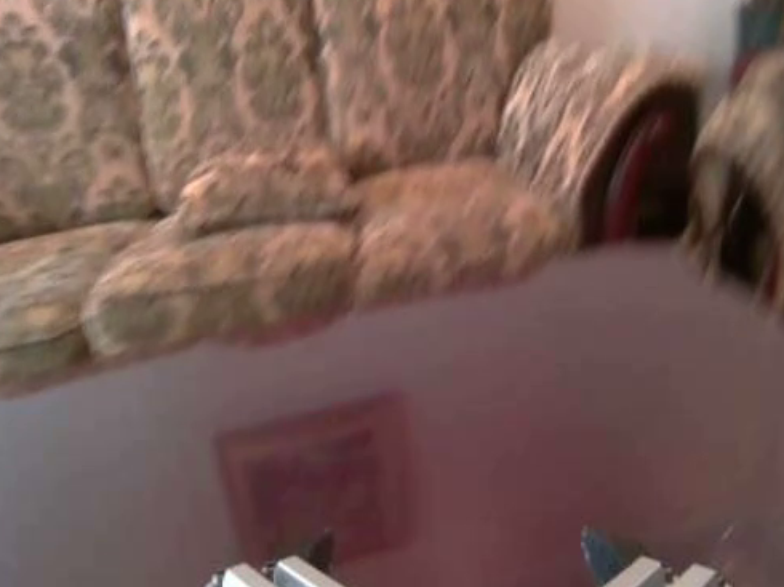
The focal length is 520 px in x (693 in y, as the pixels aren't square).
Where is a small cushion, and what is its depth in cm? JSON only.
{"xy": [287, 186], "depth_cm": 126.8}
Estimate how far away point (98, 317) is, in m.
1.070
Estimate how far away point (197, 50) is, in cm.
150.7
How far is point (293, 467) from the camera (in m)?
0.545
